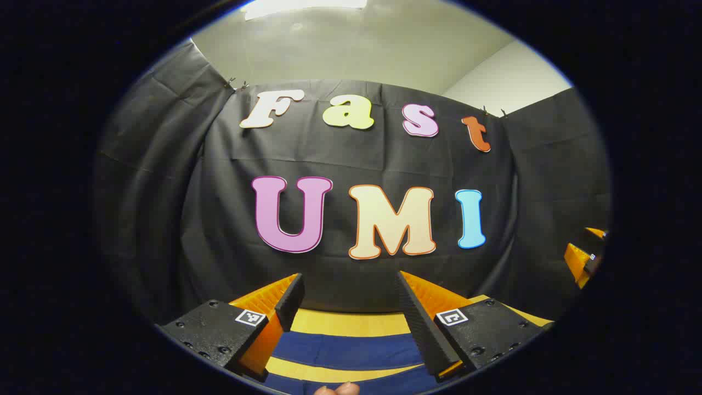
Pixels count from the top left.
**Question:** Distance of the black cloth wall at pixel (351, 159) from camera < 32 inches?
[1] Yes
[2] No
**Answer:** [1] Yes

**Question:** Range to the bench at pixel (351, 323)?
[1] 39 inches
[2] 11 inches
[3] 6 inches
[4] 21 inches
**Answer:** [4] 21 inches

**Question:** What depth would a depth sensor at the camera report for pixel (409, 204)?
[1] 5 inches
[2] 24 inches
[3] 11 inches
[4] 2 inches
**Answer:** [2] 24 inches

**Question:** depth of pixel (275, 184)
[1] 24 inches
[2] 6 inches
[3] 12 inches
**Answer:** [1] 24 inches

